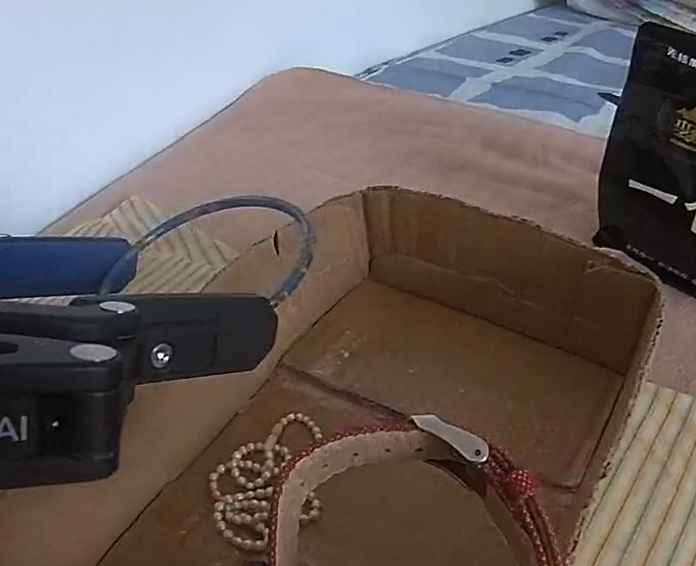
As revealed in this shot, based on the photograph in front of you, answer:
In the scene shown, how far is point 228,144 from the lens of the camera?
0.526 metres

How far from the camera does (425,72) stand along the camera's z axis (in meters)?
0.702

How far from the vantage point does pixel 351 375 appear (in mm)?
286

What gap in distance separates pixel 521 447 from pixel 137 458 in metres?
0.165

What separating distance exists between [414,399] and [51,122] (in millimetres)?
388

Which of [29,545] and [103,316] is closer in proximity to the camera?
[103,316]

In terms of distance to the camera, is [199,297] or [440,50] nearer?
[199,297]

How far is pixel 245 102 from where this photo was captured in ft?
1.935

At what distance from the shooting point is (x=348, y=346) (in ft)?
0.992

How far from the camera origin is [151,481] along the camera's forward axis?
0.242m

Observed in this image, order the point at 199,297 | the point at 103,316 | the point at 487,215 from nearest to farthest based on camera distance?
1. the point at 103,316
2. the point at 199,297
3. the point at 487,215

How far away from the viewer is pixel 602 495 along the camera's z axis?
8.87 inches

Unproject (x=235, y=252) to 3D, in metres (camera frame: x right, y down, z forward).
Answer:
(-0.073, -0.021, 0.387)

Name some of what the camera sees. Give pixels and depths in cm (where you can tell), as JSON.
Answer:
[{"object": "bangle", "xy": [297, 237]}, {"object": "red-strapped watch", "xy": [527, 511], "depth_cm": 10.4}]

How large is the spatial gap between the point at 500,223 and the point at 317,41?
0.479 meters

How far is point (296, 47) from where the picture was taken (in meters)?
0.646

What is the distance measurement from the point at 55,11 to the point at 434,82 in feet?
1.363

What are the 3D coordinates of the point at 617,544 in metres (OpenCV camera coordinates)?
(0.107, 0.101, 0.206)
